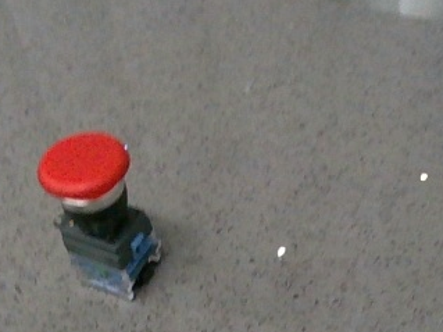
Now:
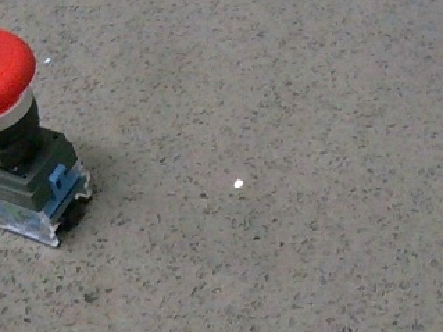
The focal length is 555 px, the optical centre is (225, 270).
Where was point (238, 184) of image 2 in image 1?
[281, 251]
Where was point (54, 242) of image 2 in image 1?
[130, 295]
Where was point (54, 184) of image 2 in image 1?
[134, 249]
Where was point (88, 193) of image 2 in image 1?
[158, 257]
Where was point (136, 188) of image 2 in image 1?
[197, 253]
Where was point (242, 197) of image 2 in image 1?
[284, 262]
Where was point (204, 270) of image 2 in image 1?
[252, 321]
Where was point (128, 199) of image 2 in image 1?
[190, 262]
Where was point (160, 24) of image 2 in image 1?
[217, 117]
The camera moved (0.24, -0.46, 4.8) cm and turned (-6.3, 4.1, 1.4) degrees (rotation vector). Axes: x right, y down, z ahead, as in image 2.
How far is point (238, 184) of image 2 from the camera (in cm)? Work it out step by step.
Match in image 1: (281, 251)
Lens distortion: small
With the camera's turn undone = (281, 251) rotated by (6.3, -4.1, -1.4) degrees = (240, 189)
Disparity in y = 189 - 184 = 5 px, too small to triangulate
Depth ≈ 24.3 cm
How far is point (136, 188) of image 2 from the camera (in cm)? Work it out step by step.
Match in image 1: (197, 253)
Lens distortion: small
With the camera's turn undone = (197, 253) rotated by (6.3, -4.1, -1.4) degrees = (155, 192)
Disparity in x = 155 - 136 = 19 px
Pixels from centre = 155 - 225 = -70 px
Depth = (focal length * move right - pixels from centre * move ahead) / disparity = (555 * 0.24 - (-70) * 4.8) / 19 = (133.2 - (-336)) / 19 = 469.2 / 19 = 24.7 cm
